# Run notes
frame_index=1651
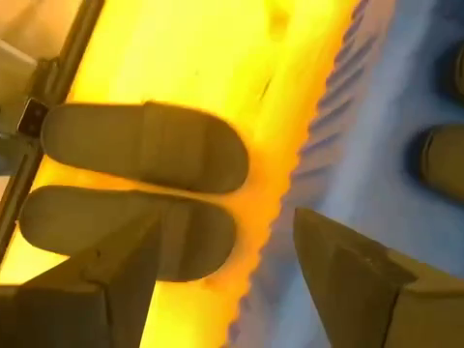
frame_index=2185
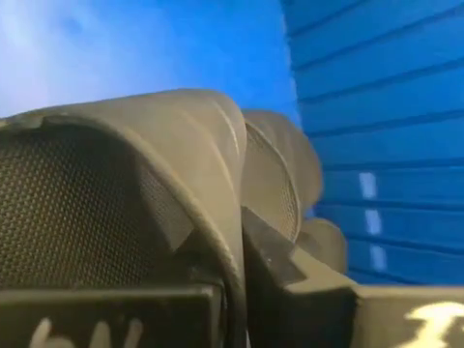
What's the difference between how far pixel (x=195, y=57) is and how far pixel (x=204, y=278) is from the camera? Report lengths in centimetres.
16.4cm, approximately.
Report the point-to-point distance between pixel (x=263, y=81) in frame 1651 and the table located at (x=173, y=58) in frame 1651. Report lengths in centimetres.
Roughly 11.7cm.
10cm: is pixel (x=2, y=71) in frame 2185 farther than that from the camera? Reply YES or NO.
YES
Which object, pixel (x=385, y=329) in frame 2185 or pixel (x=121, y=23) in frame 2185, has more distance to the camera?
Pixel (x=121, y=23) in frame 2185 is more distant.
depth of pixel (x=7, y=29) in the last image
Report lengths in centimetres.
14.7cm, roughly.
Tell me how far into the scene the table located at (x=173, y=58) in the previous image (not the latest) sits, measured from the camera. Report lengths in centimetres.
It's 38.9cm away.
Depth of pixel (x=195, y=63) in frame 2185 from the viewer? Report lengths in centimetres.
It's 22.5cm away.
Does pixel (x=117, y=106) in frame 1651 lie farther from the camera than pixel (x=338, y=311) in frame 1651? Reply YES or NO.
YES
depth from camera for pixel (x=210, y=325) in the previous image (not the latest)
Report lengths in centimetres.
Roughly 36.9cm from the viewpoint.
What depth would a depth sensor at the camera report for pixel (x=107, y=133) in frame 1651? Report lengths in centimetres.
It's about 35.3cm away.
